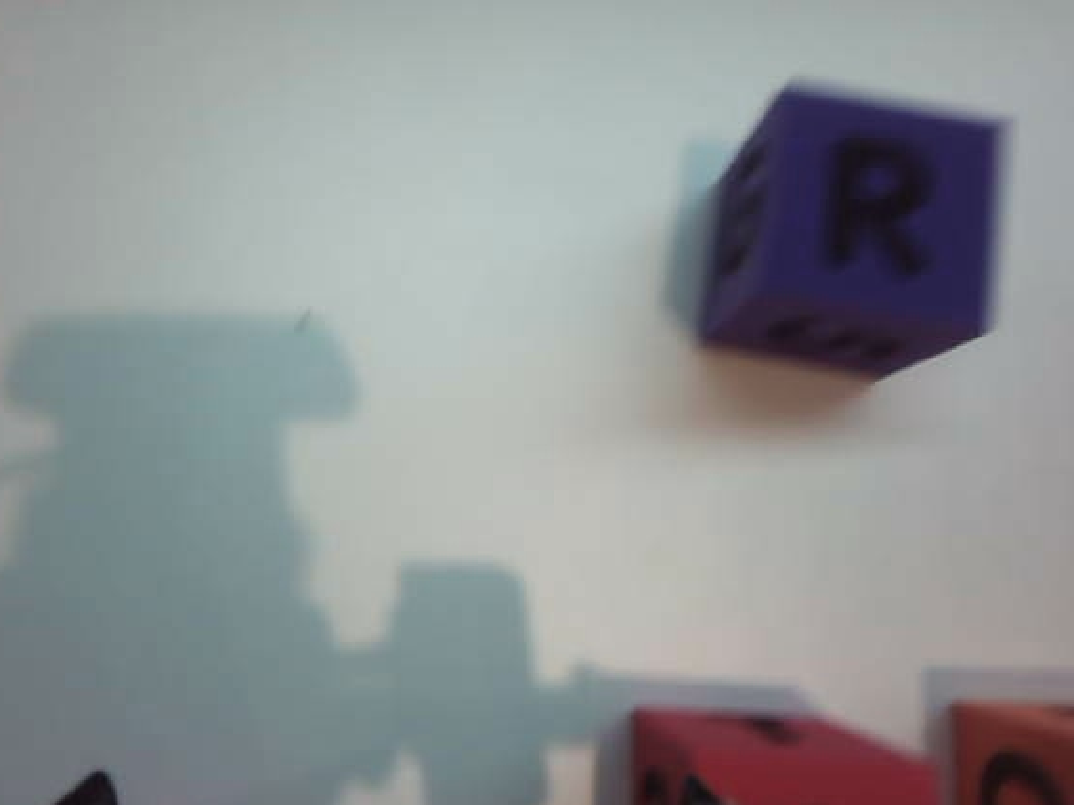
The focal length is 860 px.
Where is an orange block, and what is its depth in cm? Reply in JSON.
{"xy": [1011, 746], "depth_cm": 20.1}
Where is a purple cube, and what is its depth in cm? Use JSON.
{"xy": [855, 205], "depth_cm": 18.7}
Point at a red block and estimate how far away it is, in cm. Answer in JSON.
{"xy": [837, 804], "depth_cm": 17.2}
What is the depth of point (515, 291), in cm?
23.4
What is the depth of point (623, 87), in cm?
24.4
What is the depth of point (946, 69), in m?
0.248
